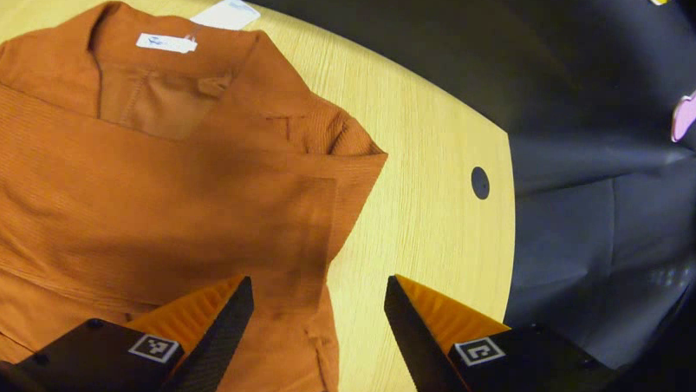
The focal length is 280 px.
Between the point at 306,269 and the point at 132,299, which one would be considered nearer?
the point at 132,299

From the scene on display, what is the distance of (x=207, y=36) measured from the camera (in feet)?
0.612

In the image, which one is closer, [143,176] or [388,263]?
[143,176]

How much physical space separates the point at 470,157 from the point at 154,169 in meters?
0.387

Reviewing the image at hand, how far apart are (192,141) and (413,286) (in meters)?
0.184

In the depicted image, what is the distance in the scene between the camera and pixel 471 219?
364 mm

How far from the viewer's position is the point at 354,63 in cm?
27.6

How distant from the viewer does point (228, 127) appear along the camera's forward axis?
19.5 cm

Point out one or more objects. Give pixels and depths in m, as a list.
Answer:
- white label (167, 42): 0.169 m
- orange ribbed garment (138, 202): 0.155 m
- white tag (224, 15): 0.196 m
- wooden table (432, 219): 0.319 m

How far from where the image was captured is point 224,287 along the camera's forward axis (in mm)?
125

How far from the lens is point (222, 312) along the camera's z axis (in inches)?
4.00

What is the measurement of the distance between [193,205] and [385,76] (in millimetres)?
259

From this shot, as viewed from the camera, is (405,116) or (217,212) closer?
(217,212)

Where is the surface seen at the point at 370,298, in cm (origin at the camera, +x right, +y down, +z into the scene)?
(2.4, 11.8, 26.2)

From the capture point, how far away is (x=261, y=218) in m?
0.202

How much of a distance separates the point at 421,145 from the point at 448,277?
19.4cm

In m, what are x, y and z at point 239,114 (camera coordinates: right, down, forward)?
(-0.086, -0.073, 0.200)

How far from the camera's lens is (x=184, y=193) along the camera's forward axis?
0.573ft
